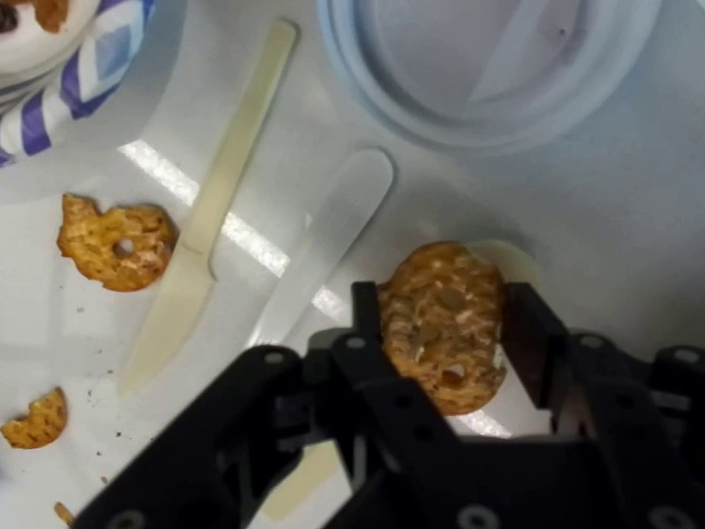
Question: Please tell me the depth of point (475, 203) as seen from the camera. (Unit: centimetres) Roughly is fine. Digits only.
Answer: 18

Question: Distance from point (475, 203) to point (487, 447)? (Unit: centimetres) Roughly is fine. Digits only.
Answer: 10

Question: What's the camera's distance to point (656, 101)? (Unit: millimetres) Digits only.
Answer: 170

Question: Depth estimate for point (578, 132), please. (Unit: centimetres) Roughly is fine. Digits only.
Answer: 17

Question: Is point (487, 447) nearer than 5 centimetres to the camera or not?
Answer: No.

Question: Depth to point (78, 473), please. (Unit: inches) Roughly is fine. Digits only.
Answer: 9

